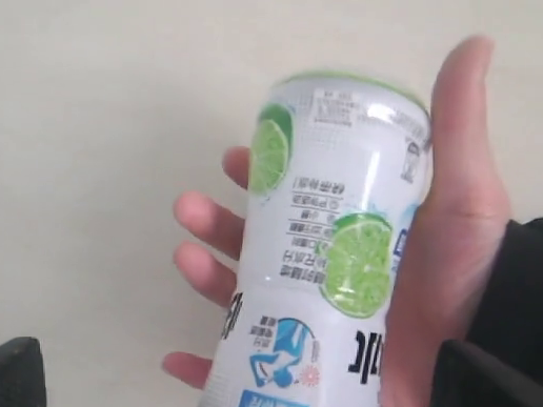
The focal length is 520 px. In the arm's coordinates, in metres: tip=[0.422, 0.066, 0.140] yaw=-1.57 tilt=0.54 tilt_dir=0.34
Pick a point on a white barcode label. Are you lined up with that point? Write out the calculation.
White barcode label: pixel (335, 107)
Where the gripper would land: (249, 361)
Error right in the image ~ 0.023 m
Error up in the image ~ 0.072 m
Image right, in the arm's axes = (cos(yaw), sin(yaw)) = (cos(-1.57), sin(-1.57)) = (0.001, -1.000)
Image up, in the arm's axes = (-sin(yaw), cos(yaw)) = (1.000, 0.001)
Move = error right * image right + error up * image up = 0.023 * (0.001, -1.000) + 0.072 * (1.000, 0.001) = (0.072, -0.023) m
Target = tip + move = (0.422, 0.066) + (0.072, -0.023) = (0.494, 0.043) m
Distance to move = sqrt(0.072**2 + (-0.023)**2) = 0.076 m
Lined up (within 0.02 m)? 0.076 >= 0.02, so no
